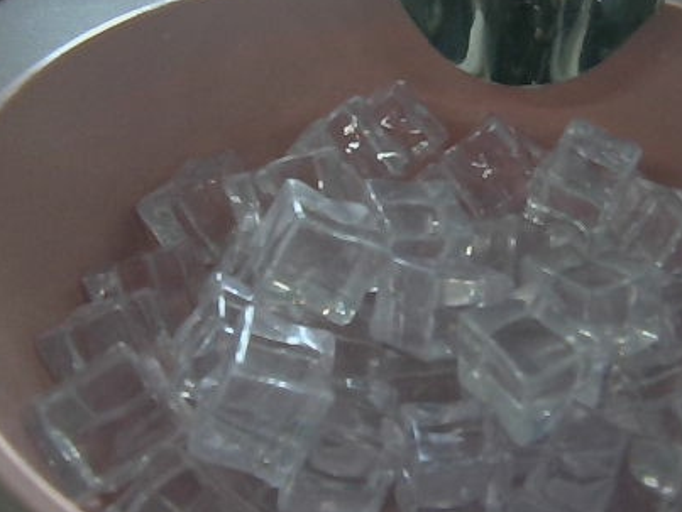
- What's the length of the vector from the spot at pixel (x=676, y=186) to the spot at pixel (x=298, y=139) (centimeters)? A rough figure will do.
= 11
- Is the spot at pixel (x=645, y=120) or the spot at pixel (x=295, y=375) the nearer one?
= spot at pixel (x=295, y=375)
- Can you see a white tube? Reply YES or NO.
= NO
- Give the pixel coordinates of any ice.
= (x=493, y=166)
